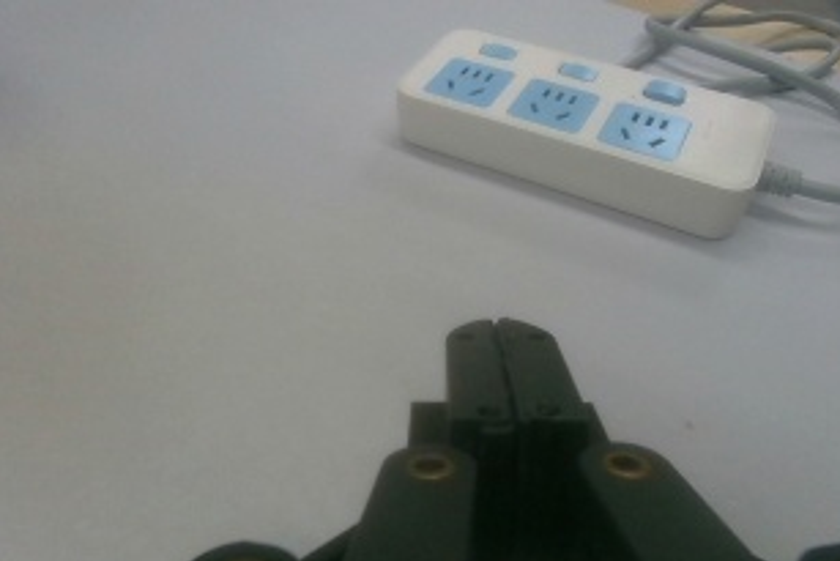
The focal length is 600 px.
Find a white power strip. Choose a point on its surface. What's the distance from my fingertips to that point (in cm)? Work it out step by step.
Where the fingertips would meet: at (489, 362), depth ≈ 11.2 cm
White power strip: at (589, 129), depth ≈ 25.7 cm
Ahead = object depth - fingertip depth = 25.7 - 11.2 = 14.5 cm
Right of the fingertips ≈ 5.5 cm
Down from the fingertips ≈ -9.2 cm
Distance = √(ahead² + right² + down²) = √(14.5² + 5.5² + (-9.2)²) = 18.0 cm
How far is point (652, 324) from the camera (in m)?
0.229
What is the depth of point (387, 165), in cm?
28.8
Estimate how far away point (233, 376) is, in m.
0.213
